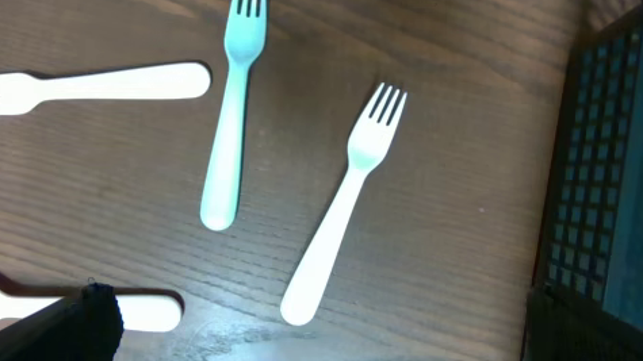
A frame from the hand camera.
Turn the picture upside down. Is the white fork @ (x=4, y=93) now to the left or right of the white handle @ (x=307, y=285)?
right

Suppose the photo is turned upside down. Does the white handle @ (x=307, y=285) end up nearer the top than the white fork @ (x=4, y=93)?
yes

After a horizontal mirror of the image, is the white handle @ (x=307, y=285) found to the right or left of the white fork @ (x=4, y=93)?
left

